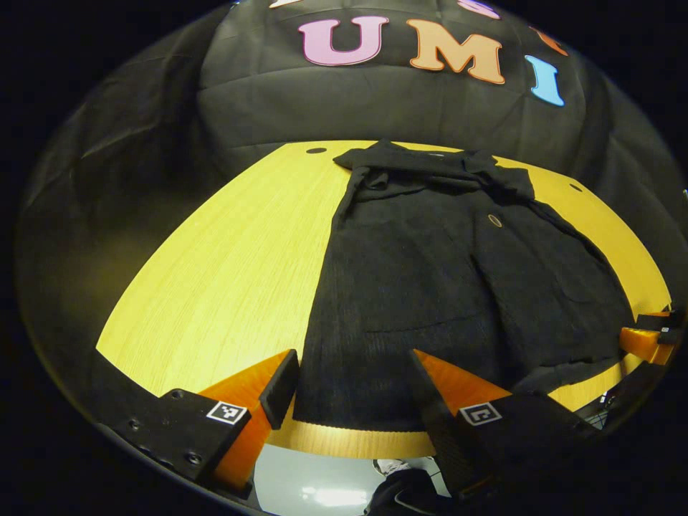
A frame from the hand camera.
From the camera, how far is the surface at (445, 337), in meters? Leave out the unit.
0.138
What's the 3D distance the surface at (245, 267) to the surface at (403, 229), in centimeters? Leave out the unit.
16.7
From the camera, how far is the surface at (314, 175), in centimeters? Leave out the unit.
37.1
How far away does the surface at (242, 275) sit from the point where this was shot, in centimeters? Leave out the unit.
19.7
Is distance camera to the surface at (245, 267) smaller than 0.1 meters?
nope
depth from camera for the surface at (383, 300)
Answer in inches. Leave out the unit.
6.6
